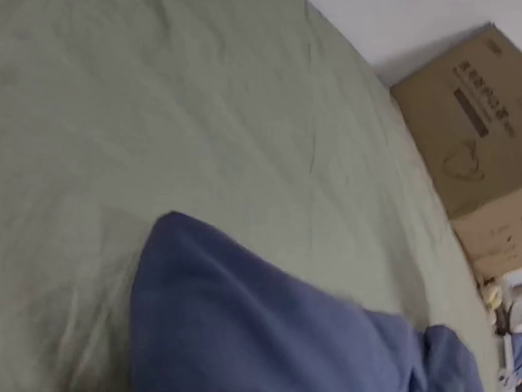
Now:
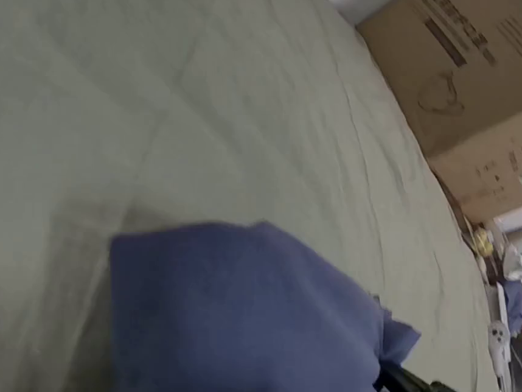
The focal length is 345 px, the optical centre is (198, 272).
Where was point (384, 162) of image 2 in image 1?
[423, 228]
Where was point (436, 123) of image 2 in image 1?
[459, 188]
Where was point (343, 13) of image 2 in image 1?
[380, 75]
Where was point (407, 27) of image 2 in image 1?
[437, 95]
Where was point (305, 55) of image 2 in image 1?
[369, 135]
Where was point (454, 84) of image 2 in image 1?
[477, 152]
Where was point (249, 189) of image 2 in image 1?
[360, 254]
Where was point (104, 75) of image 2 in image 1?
[282, 162]
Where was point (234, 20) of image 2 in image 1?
[328, 107]
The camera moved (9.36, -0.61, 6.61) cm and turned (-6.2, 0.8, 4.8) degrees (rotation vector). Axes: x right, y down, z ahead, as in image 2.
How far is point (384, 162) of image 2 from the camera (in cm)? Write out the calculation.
Match in image 1: (423, 228)
Lens distortion: too large to triangulate
Estimated depth ≈ 38.2 cm
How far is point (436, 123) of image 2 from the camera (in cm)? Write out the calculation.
Match in image 1: (459, 188)
Lens distortion: too large to triangulate
Estimated depth ≈ 64.2 cm
